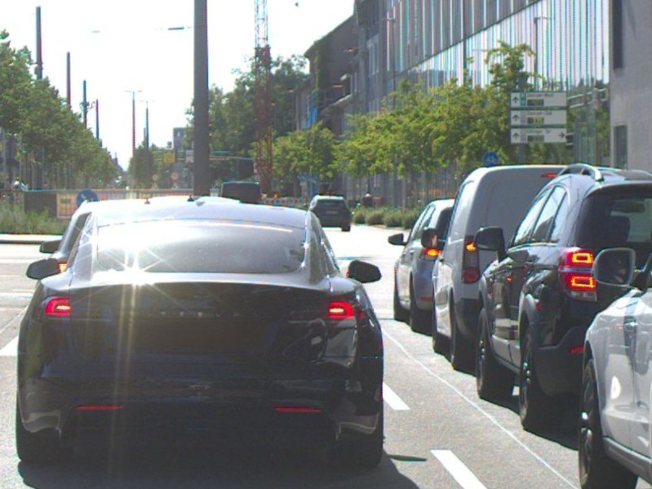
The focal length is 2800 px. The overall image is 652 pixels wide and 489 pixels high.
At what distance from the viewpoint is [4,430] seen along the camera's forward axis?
1718 centimetres

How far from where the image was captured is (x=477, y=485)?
1458cm

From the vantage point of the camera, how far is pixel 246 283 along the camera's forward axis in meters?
14.4

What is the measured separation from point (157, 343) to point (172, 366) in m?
0.18

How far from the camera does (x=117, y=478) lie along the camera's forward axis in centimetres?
1452

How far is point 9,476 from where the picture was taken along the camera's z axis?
14540mm

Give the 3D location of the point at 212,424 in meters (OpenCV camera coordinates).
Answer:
(-0.58, 0.91, 14.33)

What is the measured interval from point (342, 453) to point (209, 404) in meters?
0.77

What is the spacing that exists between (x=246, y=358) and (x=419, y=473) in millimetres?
1400

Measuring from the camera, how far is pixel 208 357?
14.3 meters

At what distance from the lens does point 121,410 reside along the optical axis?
566 inches

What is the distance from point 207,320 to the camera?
14.2 m

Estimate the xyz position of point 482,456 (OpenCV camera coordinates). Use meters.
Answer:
(0.91, 1.22, 16.25)

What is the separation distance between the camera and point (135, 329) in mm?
14385

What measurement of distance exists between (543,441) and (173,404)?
12.0ft

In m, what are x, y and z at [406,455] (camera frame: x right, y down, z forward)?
(0.46, 1.19, 15.89)
